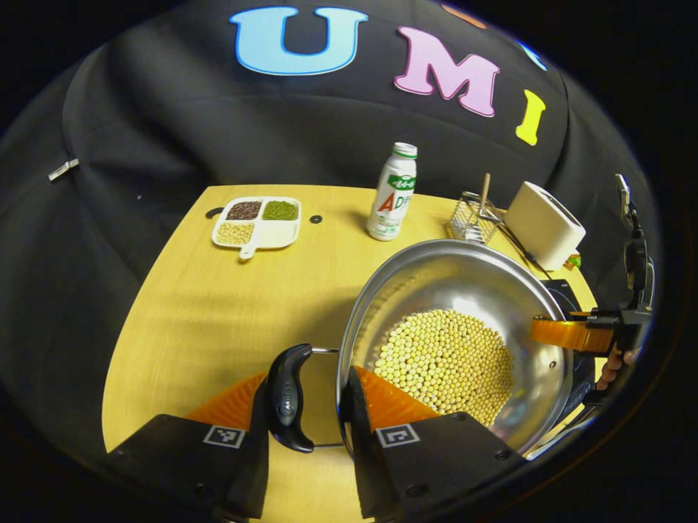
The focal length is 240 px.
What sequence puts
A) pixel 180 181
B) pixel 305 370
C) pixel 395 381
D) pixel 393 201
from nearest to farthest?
pixel 395 381
pixel 305 370
pixel 393 201
pixel 180 181

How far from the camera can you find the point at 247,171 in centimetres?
52.9

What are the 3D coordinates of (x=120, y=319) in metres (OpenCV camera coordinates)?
(-0.708, 0.213, 0.441)

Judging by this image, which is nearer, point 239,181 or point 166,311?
point 166,311

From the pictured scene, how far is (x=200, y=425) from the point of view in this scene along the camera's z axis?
0.174 feet

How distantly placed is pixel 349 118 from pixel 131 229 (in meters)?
0.711

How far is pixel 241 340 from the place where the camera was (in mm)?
248

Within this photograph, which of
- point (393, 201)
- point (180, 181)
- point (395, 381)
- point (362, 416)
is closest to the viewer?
point (362, 416)

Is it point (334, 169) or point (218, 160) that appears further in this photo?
point (334, 169)

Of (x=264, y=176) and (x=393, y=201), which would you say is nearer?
(x=393, y=201)

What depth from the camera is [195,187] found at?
499mm

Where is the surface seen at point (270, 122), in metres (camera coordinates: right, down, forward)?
(-0.173, -0.387, 0.446)

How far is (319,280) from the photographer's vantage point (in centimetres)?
34.3

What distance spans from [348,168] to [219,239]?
0.427m

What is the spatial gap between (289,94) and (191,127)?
25.1cm

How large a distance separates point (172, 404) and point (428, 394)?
0.276m

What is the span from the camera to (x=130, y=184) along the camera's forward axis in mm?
384

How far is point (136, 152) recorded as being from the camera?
33.3 cm

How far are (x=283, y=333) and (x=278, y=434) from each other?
198mm

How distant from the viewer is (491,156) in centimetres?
58.9

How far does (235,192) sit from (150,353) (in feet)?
1.486

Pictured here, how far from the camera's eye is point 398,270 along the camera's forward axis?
19.6 cm

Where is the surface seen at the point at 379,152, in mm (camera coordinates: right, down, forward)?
(97, -346, 591)
